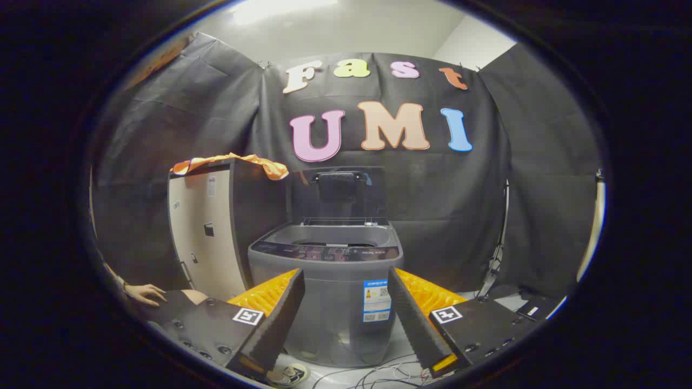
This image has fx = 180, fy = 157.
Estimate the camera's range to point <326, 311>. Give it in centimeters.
32.0 cm
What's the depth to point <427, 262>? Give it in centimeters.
76.6 cm
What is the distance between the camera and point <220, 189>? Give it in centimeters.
33.6 cm
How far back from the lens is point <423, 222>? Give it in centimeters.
76.1 cm
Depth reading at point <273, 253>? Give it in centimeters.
35.3 cm
